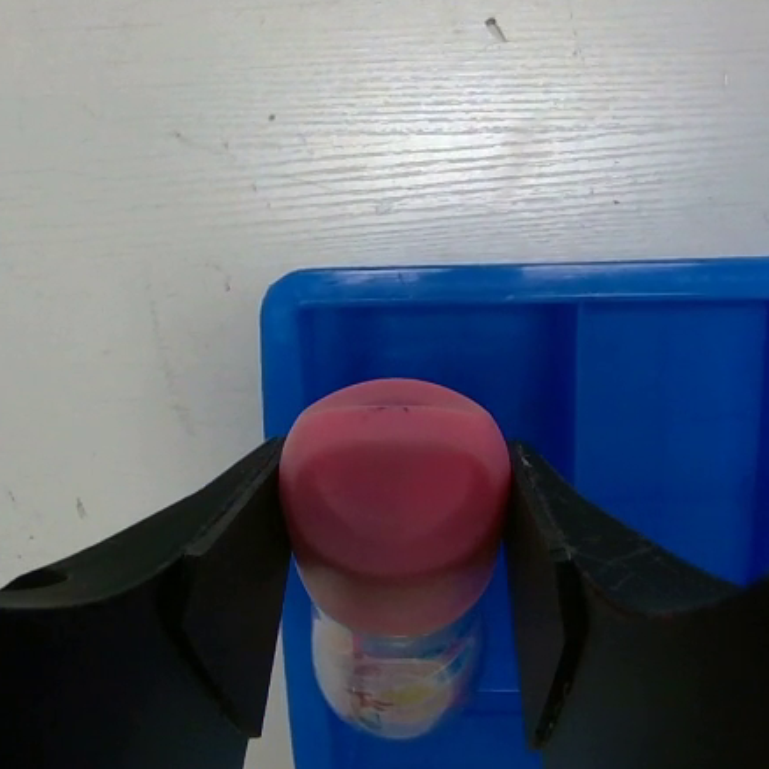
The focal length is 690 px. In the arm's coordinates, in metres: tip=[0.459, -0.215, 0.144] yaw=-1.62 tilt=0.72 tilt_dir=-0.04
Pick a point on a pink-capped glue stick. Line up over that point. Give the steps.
Pink-capped glue stick: pixel (395, 481)
Where the gripper would land: (399, 454)
Error right in the picture ≈ 0.001 m
Error up in the picture ≈ 0.002 m
Picture right, in the arm's axes = (cos(yaw), sin(yaw)) = (cos(-1.62), sin(-1.62)) = (-0.049, -0.999)
Picture up, in the arm's axes = (-sin(yaw), cos(yaw)) = (0.999, -0.049)
Move = error right × picture right + error up × picture up = 0.001 × (-0.049, -0.999) + 0.002 × (0.999, -0.049) = (0.002, -0.001) m
New position = tip + move = (0.459, -0.215) + (0.002, -0.001) = (0.461, -0.216) m
Distance to move = √(0.002² + (-0.001)²) = 0.002 m
Lined up to begin with (within 0.02 m)? 0.002 < 0.02, so yes
